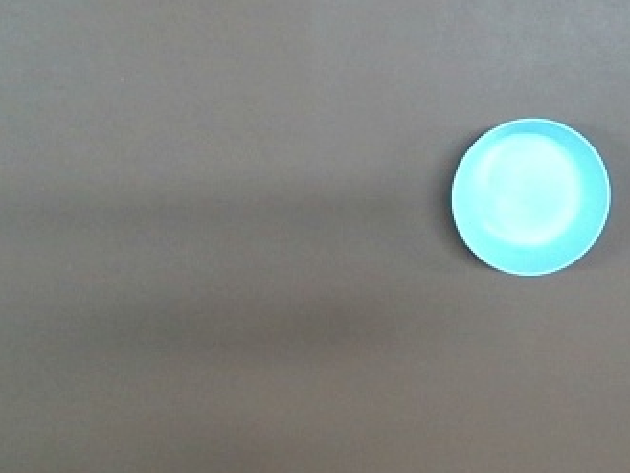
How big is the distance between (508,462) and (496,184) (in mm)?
246

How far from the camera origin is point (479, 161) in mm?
576

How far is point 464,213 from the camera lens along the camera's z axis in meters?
0.58

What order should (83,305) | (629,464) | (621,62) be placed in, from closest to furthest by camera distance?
(621,62) < (629,464) < (83,305)

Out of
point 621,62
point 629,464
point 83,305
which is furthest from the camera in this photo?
point 83,305

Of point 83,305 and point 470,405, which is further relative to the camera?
point 83,305

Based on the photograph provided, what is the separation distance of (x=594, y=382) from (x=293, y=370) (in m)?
0.26

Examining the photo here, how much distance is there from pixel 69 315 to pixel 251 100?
0.25 m

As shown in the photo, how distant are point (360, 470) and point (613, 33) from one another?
1.400 ft

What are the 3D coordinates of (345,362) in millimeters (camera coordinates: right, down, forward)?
(28, 109, 641)

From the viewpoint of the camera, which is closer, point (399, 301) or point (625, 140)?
point (625, 140)

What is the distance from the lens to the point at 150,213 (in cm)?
64.8

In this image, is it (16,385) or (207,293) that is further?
(16,385)

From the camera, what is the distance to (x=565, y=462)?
0.62 metres

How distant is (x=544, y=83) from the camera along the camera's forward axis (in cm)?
57.0

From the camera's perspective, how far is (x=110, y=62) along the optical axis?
0.63 meters

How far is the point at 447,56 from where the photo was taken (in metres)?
0.58

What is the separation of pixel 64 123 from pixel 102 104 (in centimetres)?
3.7

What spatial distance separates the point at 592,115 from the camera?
567 mm

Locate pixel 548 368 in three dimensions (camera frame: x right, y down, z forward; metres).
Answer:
(0.199, 0.113, 0.610)

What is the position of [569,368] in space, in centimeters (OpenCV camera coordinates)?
(21.7, 11.3, 60.7)

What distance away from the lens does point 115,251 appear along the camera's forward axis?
0.66 m

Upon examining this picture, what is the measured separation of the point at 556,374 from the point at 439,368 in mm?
100
